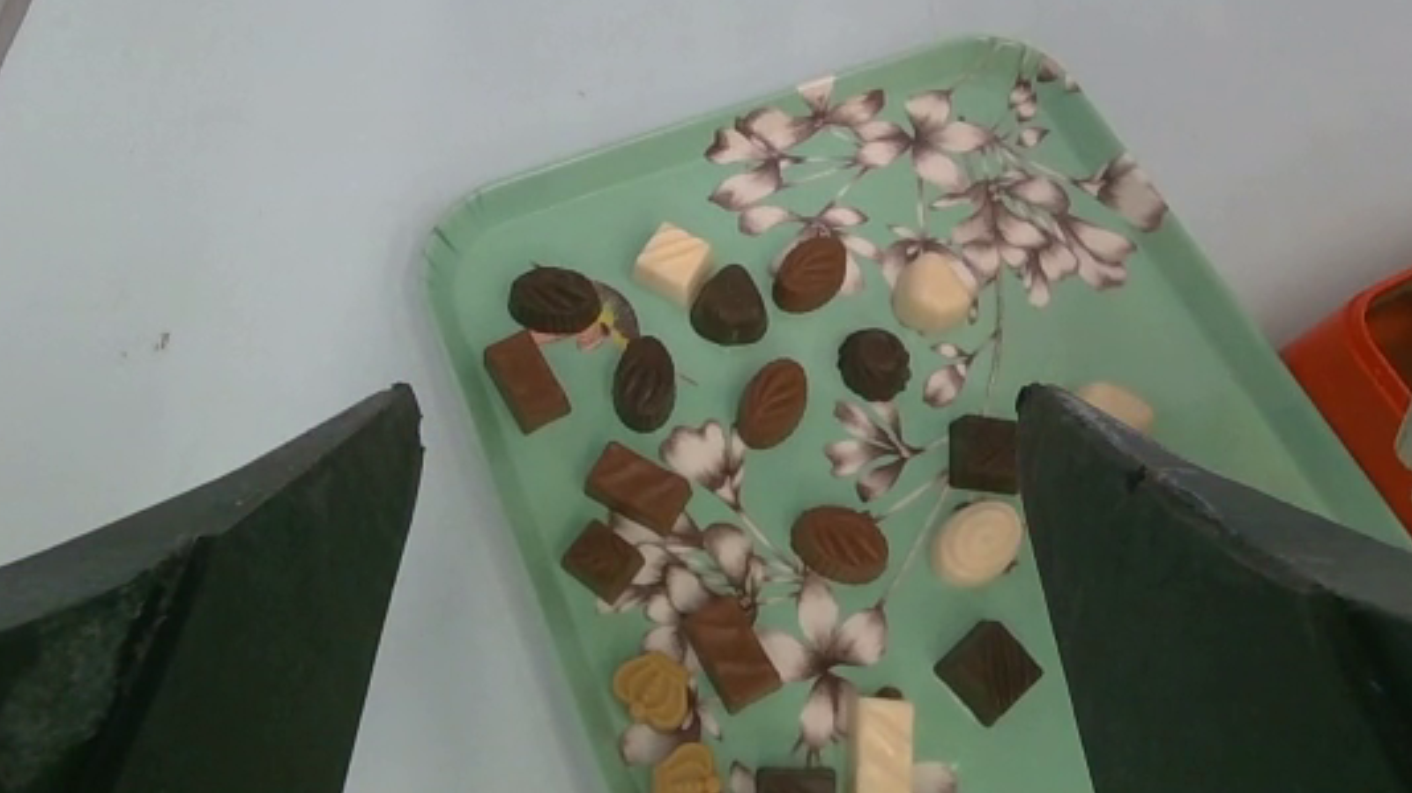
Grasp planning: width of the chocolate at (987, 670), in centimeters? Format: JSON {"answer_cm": 2.6}
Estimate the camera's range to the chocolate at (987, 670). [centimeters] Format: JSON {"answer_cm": 35.2}
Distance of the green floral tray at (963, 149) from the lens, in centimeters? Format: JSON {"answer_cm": 47.1}
